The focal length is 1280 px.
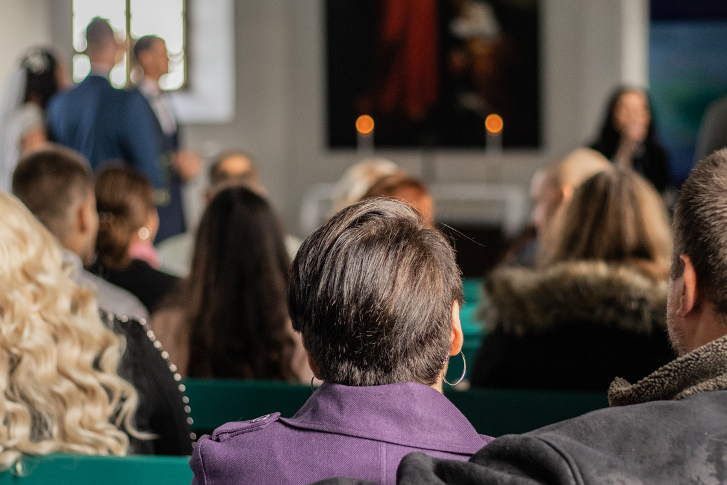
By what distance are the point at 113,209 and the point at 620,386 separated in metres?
2.88

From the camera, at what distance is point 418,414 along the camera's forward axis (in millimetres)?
1478

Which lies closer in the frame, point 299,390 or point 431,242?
point 431,242

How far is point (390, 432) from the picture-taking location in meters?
1.46

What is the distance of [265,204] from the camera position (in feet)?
11.2

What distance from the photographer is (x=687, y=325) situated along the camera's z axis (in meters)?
1.51

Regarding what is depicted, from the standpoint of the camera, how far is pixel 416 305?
1514mm

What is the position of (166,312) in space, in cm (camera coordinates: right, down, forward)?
(-53, 19, 350)

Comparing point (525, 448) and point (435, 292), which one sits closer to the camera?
point (525, 448)

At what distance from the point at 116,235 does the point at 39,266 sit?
1754 mm

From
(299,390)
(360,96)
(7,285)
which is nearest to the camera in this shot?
(7,285)

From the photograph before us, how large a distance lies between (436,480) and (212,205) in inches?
87.3

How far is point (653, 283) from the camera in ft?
9.92

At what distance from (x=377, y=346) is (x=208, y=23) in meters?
10.5

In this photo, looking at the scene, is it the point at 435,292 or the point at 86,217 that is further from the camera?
the point at 86,217

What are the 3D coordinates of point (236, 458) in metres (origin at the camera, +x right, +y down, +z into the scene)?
(-0.15, 0.25, 1.49)

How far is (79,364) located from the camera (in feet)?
7.83

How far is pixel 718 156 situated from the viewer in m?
1.46

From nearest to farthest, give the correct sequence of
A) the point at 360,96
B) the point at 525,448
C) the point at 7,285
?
the point at 525,448
the point at 7,285
the point at 360,96

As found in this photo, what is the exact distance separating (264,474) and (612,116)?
6.03 metres

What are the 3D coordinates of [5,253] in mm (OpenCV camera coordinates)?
(-654, 20, 2361)

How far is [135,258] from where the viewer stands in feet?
13.5

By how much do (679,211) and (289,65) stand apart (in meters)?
10.2
